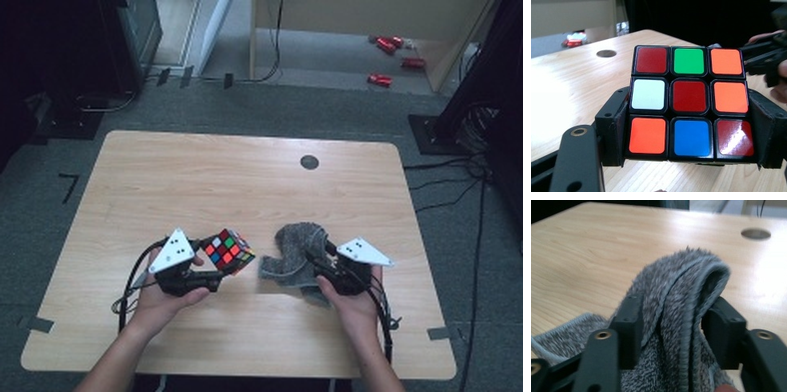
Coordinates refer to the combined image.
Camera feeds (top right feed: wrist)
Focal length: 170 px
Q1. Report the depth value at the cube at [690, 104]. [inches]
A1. 3 inches

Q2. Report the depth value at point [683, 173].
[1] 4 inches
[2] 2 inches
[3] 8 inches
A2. [3] 8 inches

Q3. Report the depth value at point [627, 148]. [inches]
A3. 3 inches

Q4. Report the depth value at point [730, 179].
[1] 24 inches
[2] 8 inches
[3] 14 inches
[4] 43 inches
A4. [2] 8 inches

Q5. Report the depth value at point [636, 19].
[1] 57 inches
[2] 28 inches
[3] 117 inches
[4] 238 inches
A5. [1] 57 inches

